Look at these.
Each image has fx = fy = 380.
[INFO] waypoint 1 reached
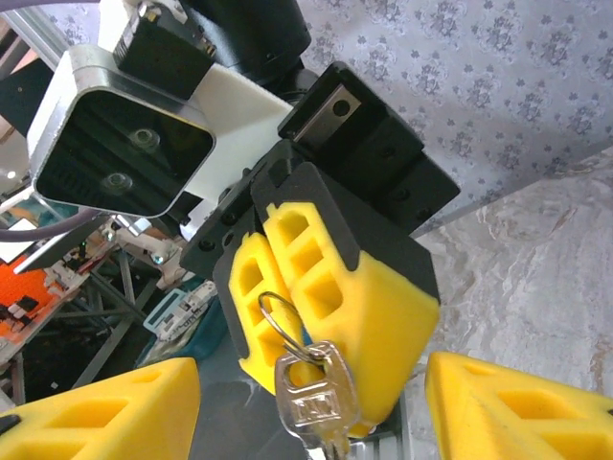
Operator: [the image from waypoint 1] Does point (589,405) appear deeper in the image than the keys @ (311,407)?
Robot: no
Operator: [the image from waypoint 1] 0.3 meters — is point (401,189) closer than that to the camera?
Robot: yes
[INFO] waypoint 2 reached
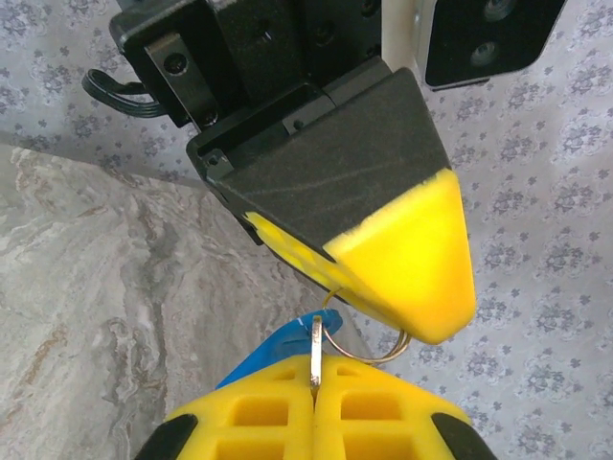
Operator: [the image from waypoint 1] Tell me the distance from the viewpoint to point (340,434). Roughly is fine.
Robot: about 0.08 meters
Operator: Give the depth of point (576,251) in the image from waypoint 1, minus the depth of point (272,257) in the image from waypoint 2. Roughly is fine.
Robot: -0.27 meters
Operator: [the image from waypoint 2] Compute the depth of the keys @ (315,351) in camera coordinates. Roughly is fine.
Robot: about 0.08 meters
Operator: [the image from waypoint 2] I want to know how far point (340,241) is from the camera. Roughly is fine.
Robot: about 0.08 meters
